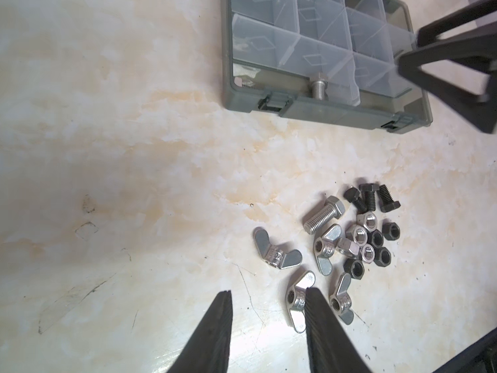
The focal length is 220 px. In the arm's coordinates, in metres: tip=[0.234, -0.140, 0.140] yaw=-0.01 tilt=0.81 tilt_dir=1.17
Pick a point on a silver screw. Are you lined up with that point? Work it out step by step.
Silver screw: at (322, 216)
Where the gripper would land, going straight down: (213, 271)
Gap right in the picture ≈ 0.119 m
Gap up in the picture ≈ 0.051 m
Picture right, in the arm's axes = (cos(yaw), sin(yaw)) = (cos(-0.01), sin(-0.01)) = (1.000, -0.010)
Picture up, in the arm's axes = (-sin(yaw), cos(yaw)) = (0.010, 1.000)
Move = gap right × picture right + gap up × picture up = 0.119 × (1.000, -0.010) + 0.051 × (0.010, 1.000) = (0.120, 0.050) m
Target = tip + move = (0.234, -0.140) + (0.120, 0.050) = (0.354, -0.090) m
Length of the move = √(0.120² + 0.050²) = 0.130 m
Lined up (within 0.02 m)? 0.130 ≥ 0.02, so no
